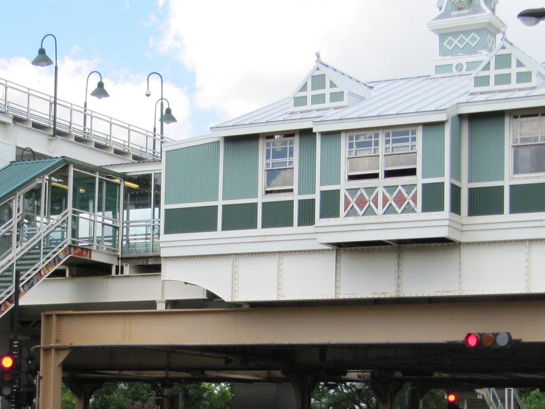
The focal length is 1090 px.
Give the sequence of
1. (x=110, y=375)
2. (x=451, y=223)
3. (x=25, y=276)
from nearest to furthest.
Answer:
(x=451, y=223) < (x=25, y=276) < (x=110, y=375)

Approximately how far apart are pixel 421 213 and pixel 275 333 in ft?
17.3

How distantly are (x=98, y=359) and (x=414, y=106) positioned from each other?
16506mm

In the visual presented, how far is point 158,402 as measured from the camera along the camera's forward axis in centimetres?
4776

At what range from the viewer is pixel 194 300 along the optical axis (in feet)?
107

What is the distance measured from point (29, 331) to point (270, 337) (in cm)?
1308

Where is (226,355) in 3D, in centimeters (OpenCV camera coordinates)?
(-141, 466, 3363)

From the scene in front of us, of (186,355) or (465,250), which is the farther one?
(186,355)

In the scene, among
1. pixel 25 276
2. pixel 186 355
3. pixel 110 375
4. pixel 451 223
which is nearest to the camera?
pixel 451 223

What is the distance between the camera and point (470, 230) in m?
25.9

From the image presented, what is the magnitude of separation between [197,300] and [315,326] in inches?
236

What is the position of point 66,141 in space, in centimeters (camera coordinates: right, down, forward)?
(-881, -272, 4658)

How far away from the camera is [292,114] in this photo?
96.0 ft

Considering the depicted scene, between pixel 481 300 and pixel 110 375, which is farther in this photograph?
pixel 110 375

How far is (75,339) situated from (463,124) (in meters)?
11.9

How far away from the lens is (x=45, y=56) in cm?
3928

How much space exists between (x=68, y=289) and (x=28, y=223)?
2.42 m

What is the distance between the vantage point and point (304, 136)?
28.5 meters

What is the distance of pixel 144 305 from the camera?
33.7 m

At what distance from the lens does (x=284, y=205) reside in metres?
28.2

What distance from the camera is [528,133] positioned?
26.2 meters

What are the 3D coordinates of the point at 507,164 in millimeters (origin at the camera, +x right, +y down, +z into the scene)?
(5465, -920, 26129)

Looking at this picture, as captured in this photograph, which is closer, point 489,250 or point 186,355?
point 489,250
